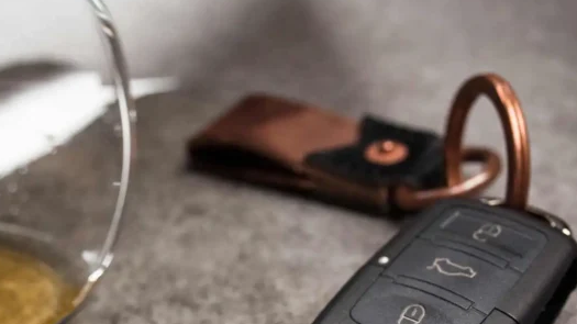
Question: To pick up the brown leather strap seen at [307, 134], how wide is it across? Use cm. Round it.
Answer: 2 centimeters

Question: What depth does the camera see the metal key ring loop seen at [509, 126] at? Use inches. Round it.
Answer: 15 inches

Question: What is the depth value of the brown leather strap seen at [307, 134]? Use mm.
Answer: 428 millimeters

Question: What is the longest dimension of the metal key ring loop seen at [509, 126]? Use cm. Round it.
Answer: 3 centimeters

